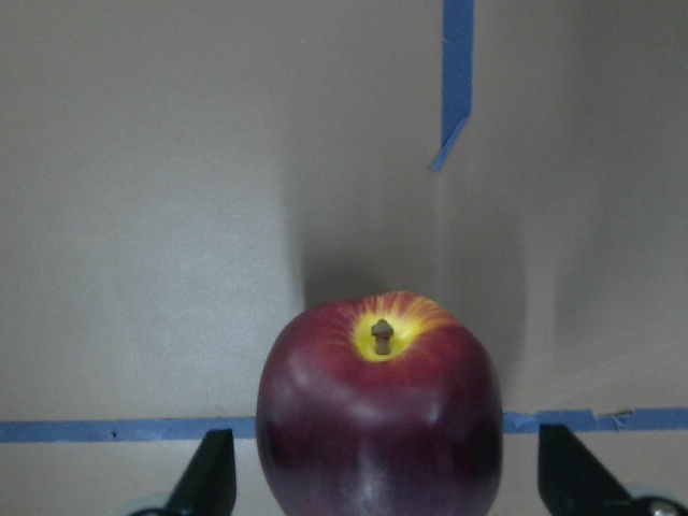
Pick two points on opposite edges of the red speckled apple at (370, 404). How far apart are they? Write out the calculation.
True span ≈ 7.3 cm
Edges: (257, 404), (500, 404)
Span in pixels = 500 − 257 = 243 px
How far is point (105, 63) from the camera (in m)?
0.168
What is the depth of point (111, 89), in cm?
17.0
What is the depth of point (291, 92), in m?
0.167
